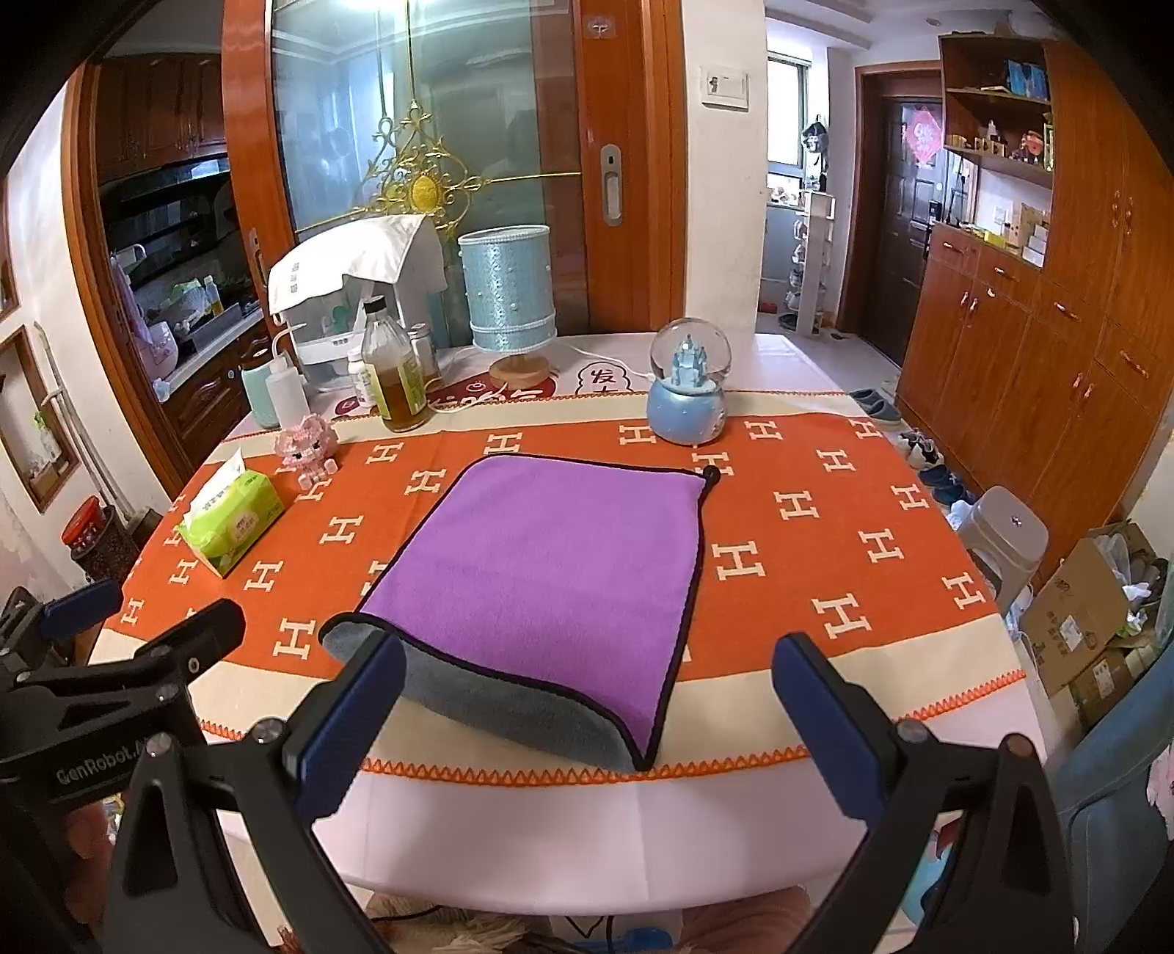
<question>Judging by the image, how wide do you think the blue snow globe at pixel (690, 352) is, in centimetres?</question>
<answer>About 8 centimetres across.</answer>
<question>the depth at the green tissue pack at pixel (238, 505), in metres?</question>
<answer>0.43 metres, roughly.</answer>
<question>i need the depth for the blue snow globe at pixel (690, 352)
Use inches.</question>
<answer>Estimated at 20 inches.</answer>
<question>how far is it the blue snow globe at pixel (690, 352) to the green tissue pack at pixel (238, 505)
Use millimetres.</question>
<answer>That's roughly 580 millimetres.</answer>
